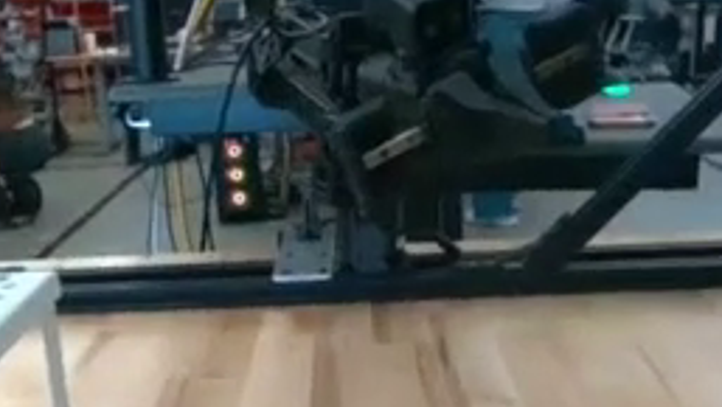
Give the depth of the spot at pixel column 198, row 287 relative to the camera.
77cm.
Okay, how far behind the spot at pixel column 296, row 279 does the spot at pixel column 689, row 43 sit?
370cm.
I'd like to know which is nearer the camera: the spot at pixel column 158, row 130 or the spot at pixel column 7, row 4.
The spot at pixel column 158, row 130.
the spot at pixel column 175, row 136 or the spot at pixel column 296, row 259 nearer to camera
The spot at pixel column 296, row 259.
